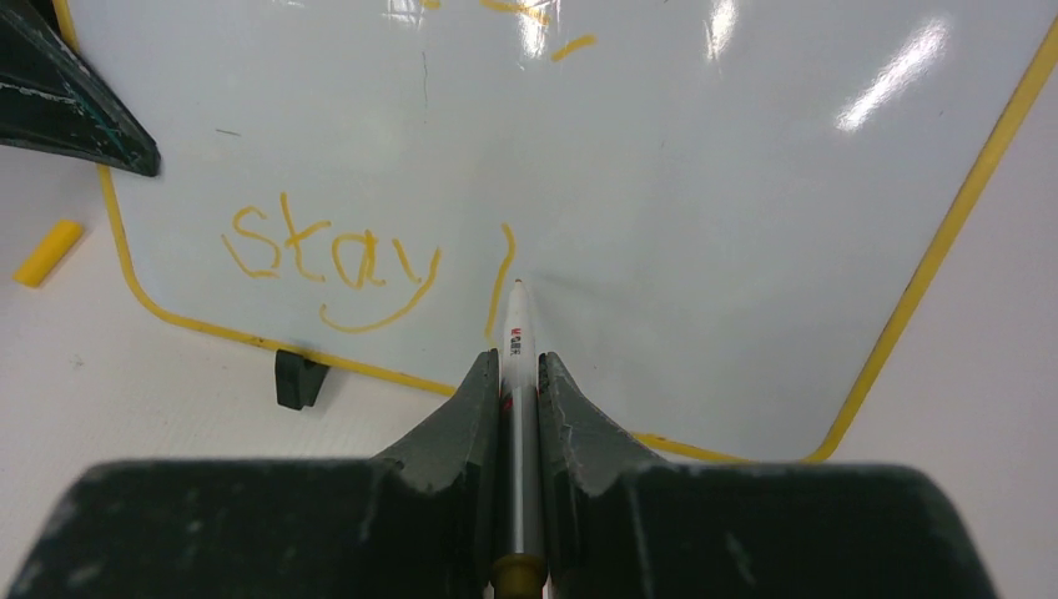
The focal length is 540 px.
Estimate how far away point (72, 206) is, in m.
0.327
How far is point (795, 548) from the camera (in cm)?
3.1
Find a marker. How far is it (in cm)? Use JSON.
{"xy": [519, 562], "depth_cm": 8.1}
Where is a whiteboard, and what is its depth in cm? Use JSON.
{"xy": [693, 161], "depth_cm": 19.8}
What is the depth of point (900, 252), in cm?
19.6
